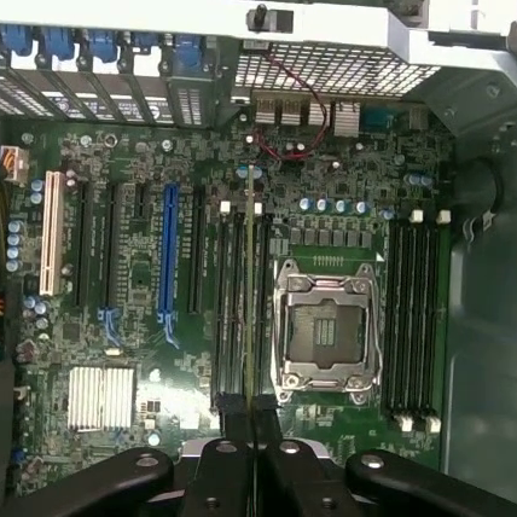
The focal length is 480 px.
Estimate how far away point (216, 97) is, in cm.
32.0
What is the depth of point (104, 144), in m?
0.343
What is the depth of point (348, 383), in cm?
34.2
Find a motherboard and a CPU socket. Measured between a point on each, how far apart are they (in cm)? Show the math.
Motherboard: at (190, 268), depth ≈ 33.9 cm
CPU socket: at (326, 350), depth ≈ 34.3 cm
Gap in the image plane ≈ 11.5 cm
Depth gap = 34.3 - 33.9 = 0.4 cm
Straight-line distance = √(gap in the image plane² + depth gap²) = √(11.5² + 0.4²) = 11.5 cm
